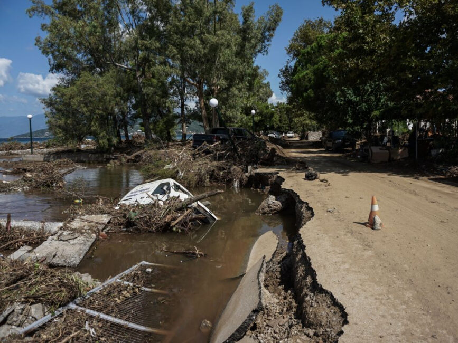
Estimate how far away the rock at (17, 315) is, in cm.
384.6
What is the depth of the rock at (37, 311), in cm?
396.7
